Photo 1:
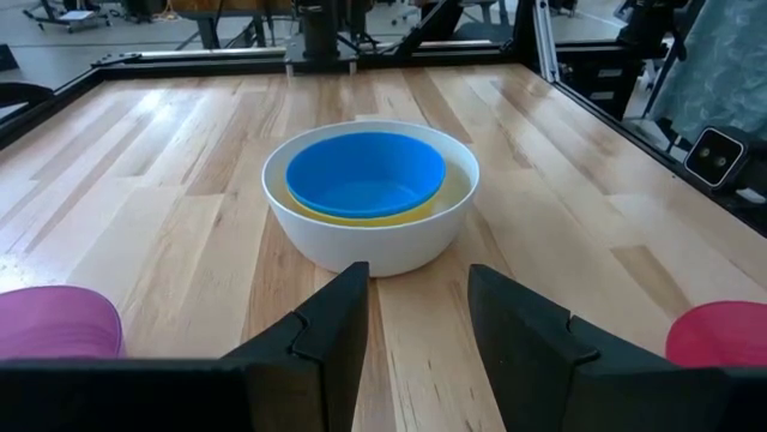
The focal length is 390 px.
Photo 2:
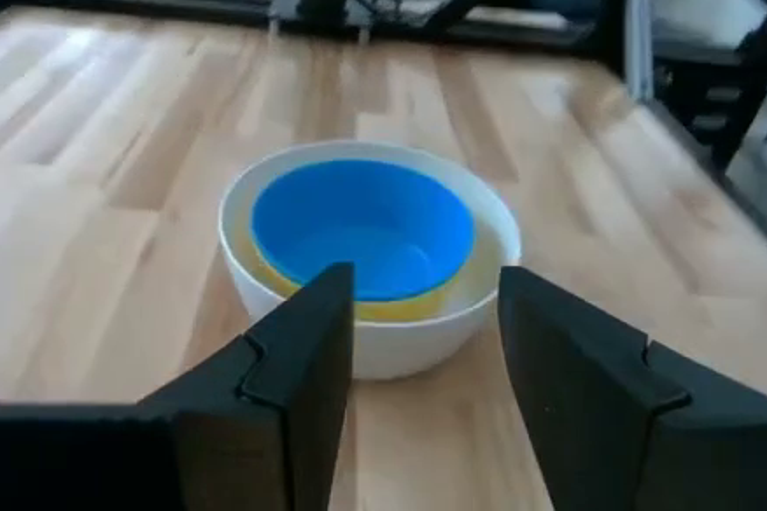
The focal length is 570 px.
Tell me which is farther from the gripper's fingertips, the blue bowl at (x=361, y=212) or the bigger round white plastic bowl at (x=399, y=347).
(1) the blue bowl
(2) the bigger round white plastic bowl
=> 1
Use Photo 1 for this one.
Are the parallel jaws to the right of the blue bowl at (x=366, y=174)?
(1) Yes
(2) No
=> 1
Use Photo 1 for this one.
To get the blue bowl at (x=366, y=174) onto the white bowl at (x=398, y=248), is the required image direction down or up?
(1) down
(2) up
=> 1
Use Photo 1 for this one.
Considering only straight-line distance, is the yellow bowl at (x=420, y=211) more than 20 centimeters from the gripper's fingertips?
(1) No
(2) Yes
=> 1
